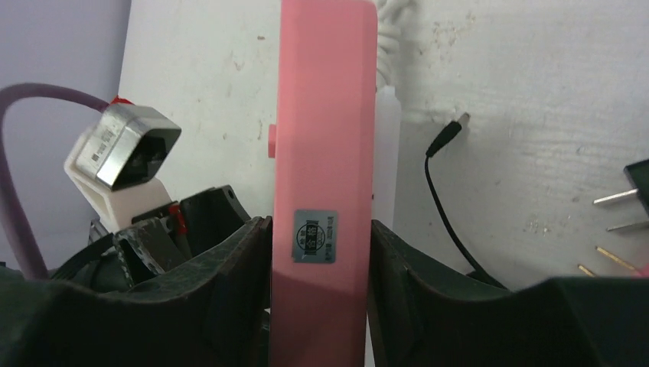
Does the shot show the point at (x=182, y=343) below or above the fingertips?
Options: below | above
below
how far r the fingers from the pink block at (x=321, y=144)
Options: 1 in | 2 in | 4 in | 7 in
2 in
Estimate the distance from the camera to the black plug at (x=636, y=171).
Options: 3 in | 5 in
5 in
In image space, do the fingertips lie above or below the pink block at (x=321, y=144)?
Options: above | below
below
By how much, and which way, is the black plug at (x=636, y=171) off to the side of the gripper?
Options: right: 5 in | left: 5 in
right: 5 in
